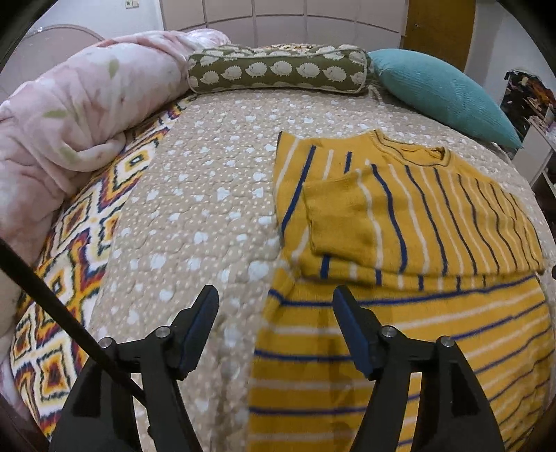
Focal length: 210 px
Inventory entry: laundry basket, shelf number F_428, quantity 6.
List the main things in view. Striped garment, dotted quilt, pillows, bolster, pink bedding, patterned rug, gripper fingers
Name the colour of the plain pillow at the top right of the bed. Teal blue
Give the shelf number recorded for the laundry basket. The laundry basket's shelf number is F_428.
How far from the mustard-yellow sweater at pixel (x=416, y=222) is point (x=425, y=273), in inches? 1.8
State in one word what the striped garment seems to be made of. Fabric
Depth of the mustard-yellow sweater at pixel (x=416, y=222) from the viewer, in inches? 6.3
